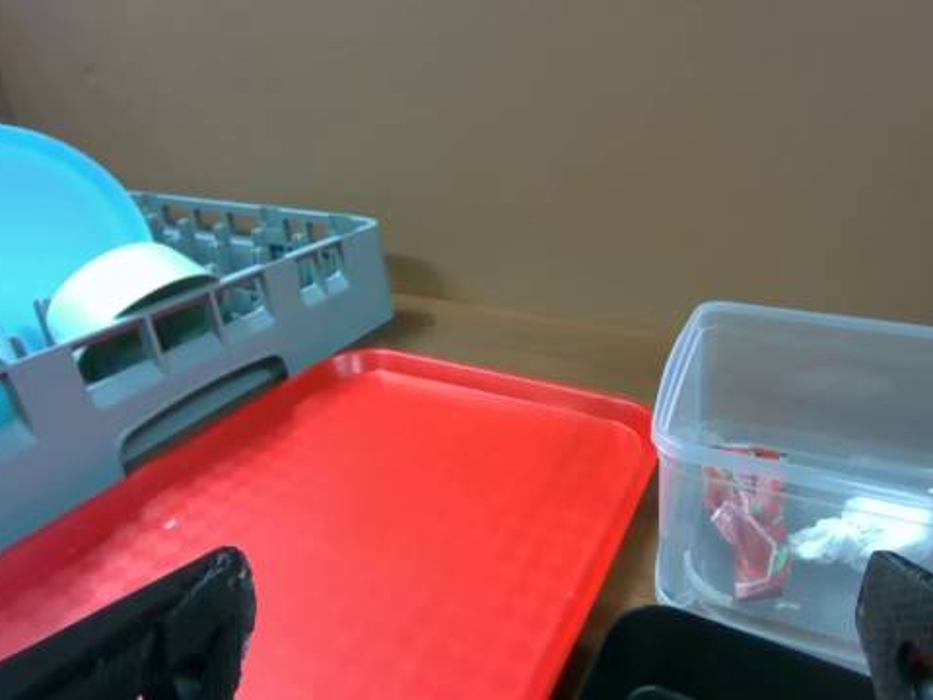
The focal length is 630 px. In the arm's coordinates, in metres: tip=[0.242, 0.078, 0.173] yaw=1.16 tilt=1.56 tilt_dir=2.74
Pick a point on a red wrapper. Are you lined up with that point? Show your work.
Red wrapper: at (745, 502)
Going straight down, the gripper lands: below the picture
Error right in the picture ≈ 0.082 m
Error up in the picture ≈ 0.149 m
Picture right, in the arm's axes = (cos(yaw), sin(yaw)) = (cos(1.16), sin(1.16)) = (0.399, 0.917)
Picture up, in the arm's axes = (-sin(yaw), cos(yaw)) = (-0.917, 0.399)
Move = error right * picture right + error up * picture up = 0.082 * (0.399, 0.917) + 0.149 * (-0.917, 0.399) = (-0.104, 0.135) m
New position = tip + move = (0.242, 0.078) + (-0.104, 0.135) = (0.138, 0.213) m
Distance to move = sqrt((-0.104)^2 + 0.135^2) = 0.170 m
Lined up (within 0.02 m)? 0.170 >= 0.02, so no
